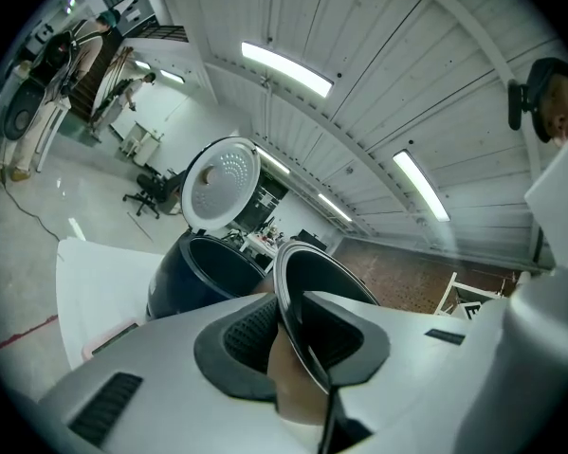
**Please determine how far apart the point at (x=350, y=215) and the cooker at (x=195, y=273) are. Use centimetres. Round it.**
443 cm

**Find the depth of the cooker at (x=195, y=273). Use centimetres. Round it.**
20 cm

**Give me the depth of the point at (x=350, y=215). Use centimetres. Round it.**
407 cm

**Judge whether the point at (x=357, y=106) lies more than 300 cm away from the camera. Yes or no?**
no

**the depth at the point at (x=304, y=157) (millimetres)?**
3336 mm

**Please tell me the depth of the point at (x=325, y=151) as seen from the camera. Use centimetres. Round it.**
262 cm

